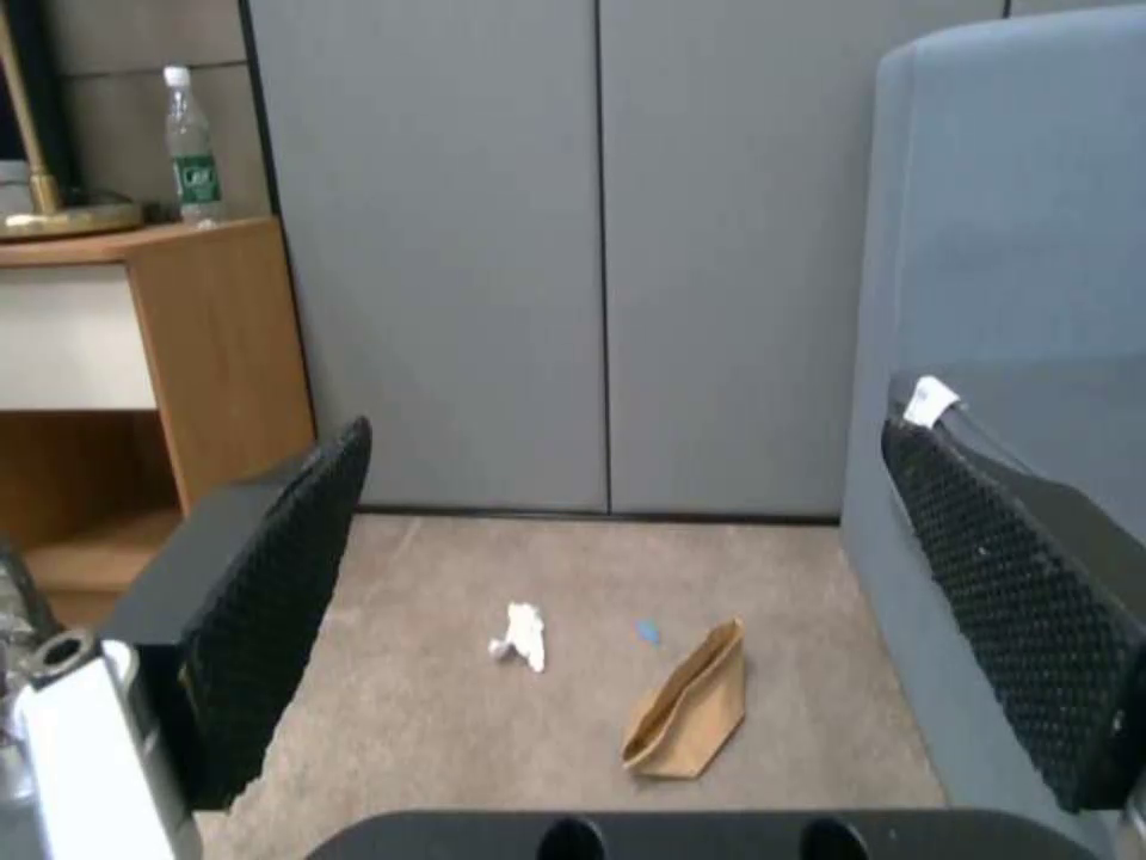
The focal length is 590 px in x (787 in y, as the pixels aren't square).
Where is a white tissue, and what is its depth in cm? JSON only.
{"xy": [523, 637], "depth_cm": 84.9}
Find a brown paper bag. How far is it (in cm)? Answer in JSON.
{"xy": [682, 724], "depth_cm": 70.0}
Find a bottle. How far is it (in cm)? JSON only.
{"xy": [189, 133], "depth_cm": 88.5}
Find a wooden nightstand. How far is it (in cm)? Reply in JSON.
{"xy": [153, 380], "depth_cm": 76.4}
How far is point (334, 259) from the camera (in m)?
1.033
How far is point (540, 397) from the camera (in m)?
1.065
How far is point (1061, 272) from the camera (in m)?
0.661
